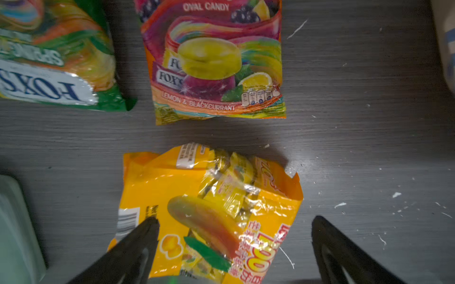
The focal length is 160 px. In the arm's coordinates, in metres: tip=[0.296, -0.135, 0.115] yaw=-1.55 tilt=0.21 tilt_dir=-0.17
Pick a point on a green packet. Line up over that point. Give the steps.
Green packet: pixel (57, 60)
Spot straight below the gripper: (229, 187)
Offset right in the image ≈ -0.134 m
Offset up in the image ≈ 0.096 m
Image right, in the arm's axes = (cos(yaw), sin(yaw)) = (cos(-1.55), sin(-1.55)) = (0.021, -1.000)
Image up, in the arm's axes = (-sin(yaw), cos(yaw)) = (1.000, 0.021)
Move = offset right × image right + offset up × image up = -0.134 × (0.021, -1.000) + 0.096 × (1.000, 0.021) = (0.093, 0.136) m
New position = tip + move = (0.296, -0.135) + (0.093, 0.136) = (0.389, 0.001) m
Length of the move = √(0.093² + 0.136²) = 0.165 m
Lined up already (within 0.02 m)? 0.165 ≥ 0.02, so no
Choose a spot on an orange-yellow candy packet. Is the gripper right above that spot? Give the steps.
Orange-yellow candy packet: pixel (223, 201)
Spot straight below the gripper: (229, 187)
Offset right in the image ≈ -0.005 m
Offset up in the image ≈ -0.013 m
Image right, in the arm's axes = (cos(yaw), sin(yaw)) = (cos(-1.55), sin(-1.55)) = (0.021, -1.000)
Image up, in the arm's axes = (-sin(yaw), cos(yaw)) = (1.000, 0.021)
Move = offset right × image right + offset up × image up = -0.005 × (0.021, -1.000) + (-0.013) × (1.000, 0.021) = (-0.013, 0.005) m
New position = tip + move = (0.296, -0.135) + (-0.013, 0.005) = (0.283, -0.130) m
Length of the move = √((-0.013)² + 0.005²) = 0.014 m
Lined up (within 0.02 m)? 0.014 < 0.02, so yes
